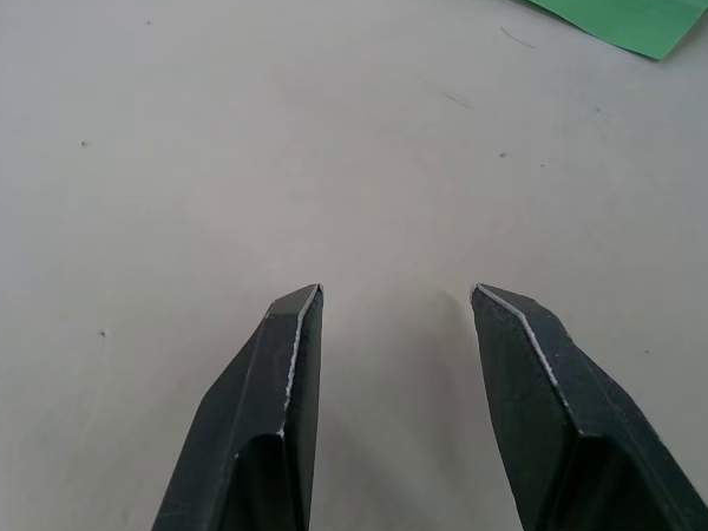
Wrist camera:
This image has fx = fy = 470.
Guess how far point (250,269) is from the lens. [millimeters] 121 millimeters
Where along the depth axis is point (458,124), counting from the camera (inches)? 6.0 inches
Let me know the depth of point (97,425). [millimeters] 97 millimeters
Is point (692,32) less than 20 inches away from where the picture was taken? yep
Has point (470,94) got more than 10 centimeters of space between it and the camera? yep
